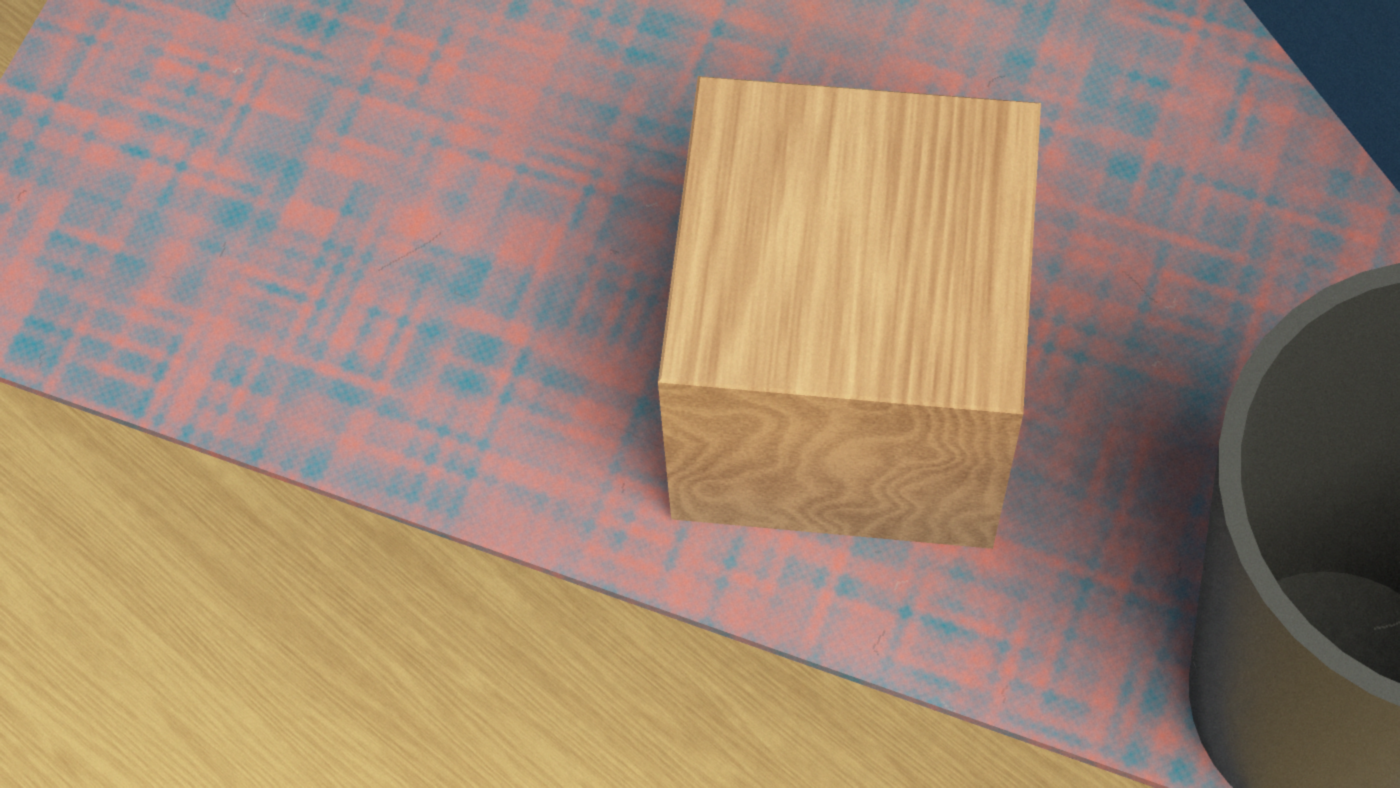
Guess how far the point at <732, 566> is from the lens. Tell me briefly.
About 0.421 meters.
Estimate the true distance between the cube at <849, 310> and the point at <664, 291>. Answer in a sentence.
I get 0.074 meters.
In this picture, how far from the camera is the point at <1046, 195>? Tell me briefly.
0.451 meters.
